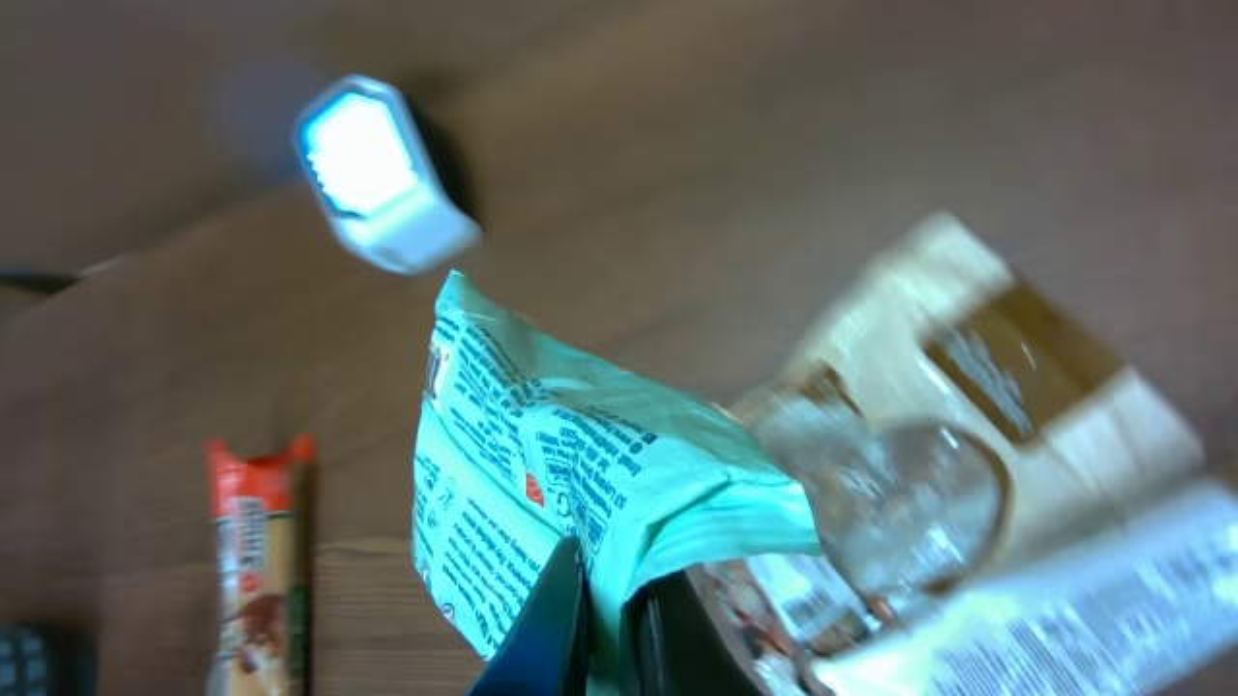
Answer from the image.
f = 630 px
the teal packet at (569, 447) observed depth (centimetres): 10
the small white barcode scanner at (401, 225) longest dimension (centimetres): 15
